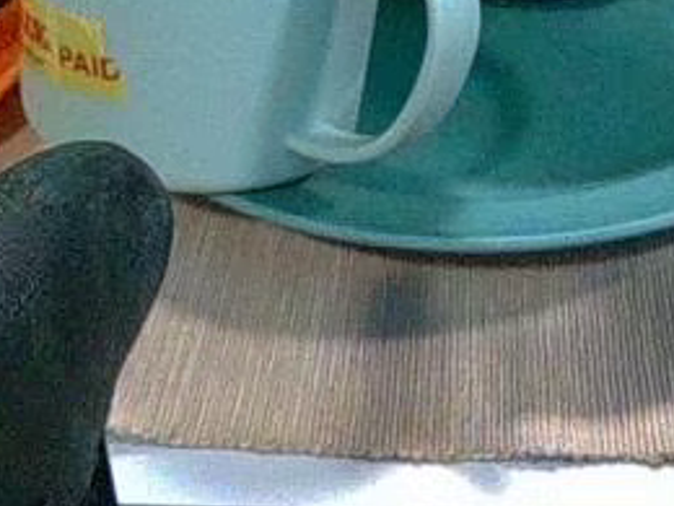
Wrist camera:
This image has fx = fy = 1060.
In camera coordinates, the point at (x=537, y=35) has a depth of 28 cm.
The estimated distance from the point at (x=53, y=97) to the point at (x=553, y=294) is 11 cm.
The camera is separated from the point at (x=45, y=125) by 22 cm.
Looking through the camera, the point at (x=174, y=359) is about 23 cm away.
